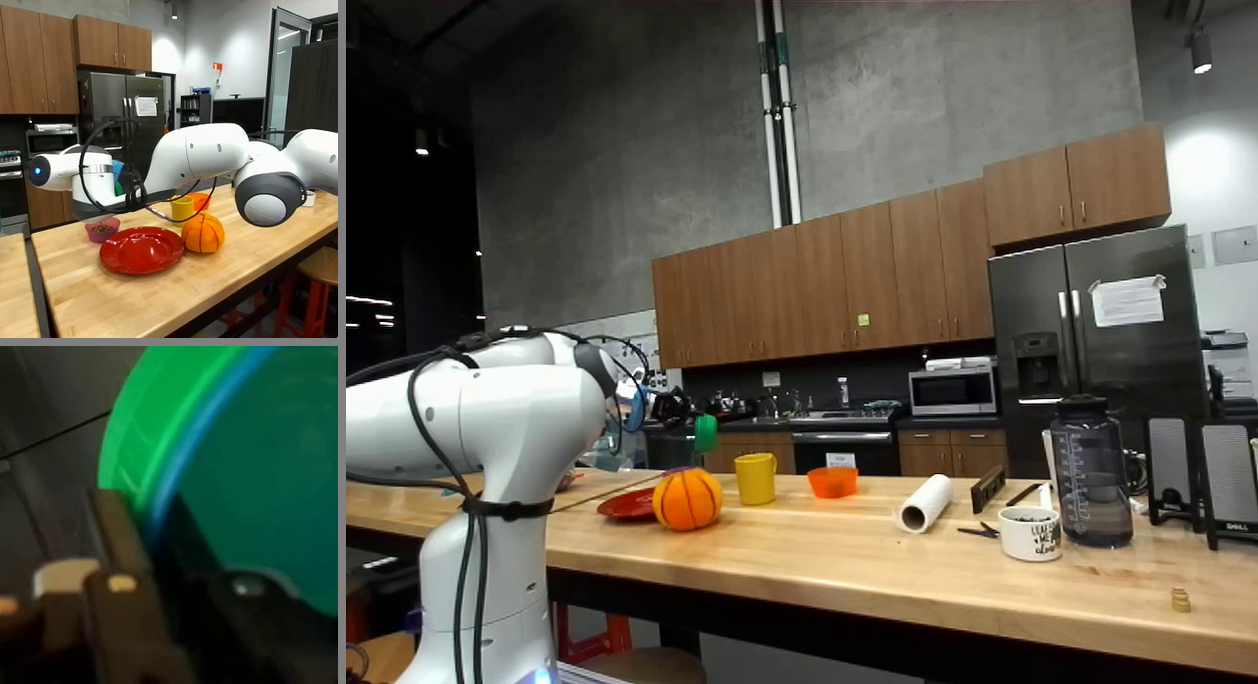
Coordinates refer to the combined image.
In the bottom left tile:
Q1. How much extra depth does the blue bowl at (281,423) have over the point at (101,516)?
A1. around 6.0 centimeters

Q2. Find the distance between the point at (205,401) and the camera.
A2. around 14.5 centimeters

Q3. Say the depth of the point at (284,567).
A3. around 22.6 centimeters

